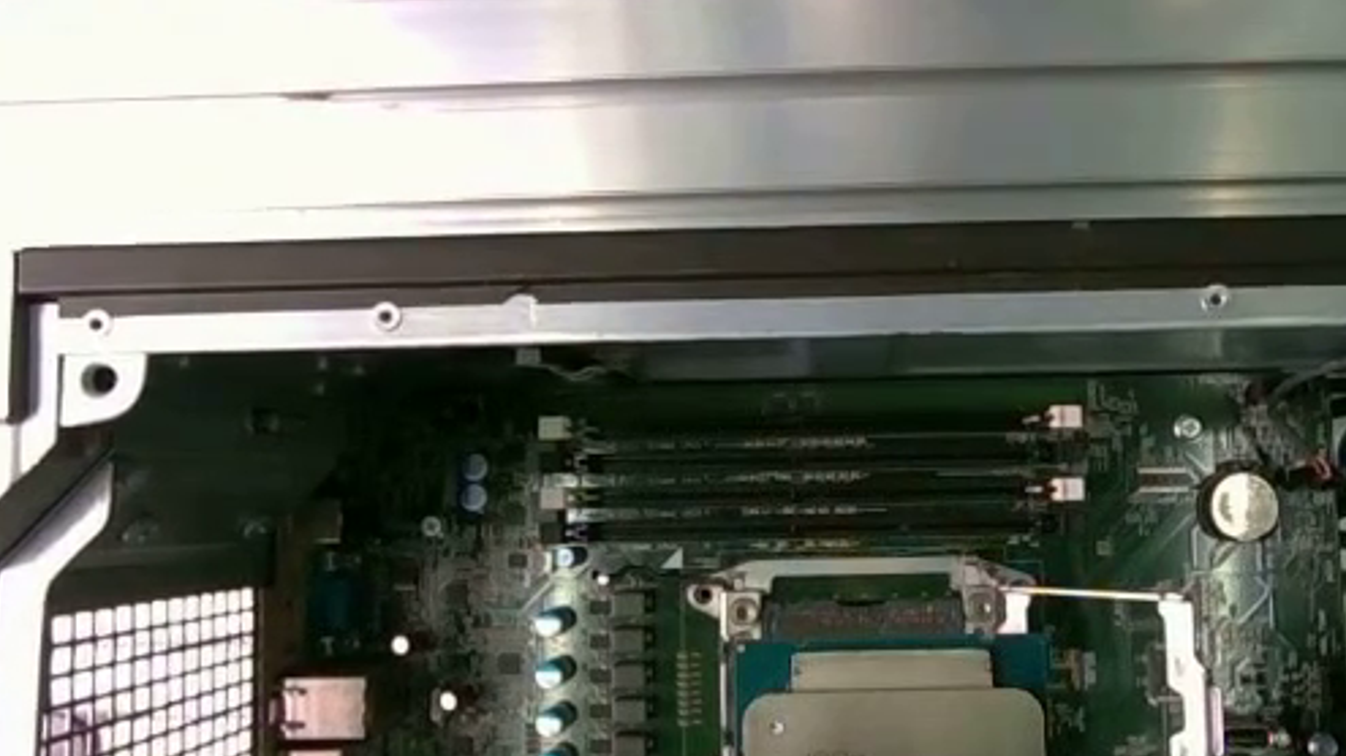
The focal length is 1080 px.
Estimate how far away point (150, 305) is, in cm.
18.0
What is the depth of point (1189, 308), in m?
0.18
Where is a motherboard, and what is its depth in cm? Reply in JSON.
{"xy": [569, 561], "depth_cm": 31.7}
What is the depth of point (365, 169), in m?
0.35
